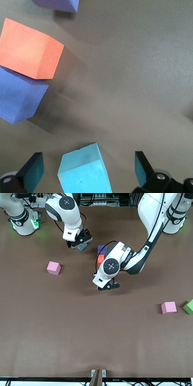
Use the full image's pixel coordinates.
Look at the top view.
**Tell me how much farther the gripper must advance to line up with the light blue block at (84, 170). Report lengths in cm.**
The light blue block at (84, 170) is 3.8 cm ahead.

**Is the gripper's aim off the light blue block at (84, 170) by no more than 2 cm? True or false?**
False

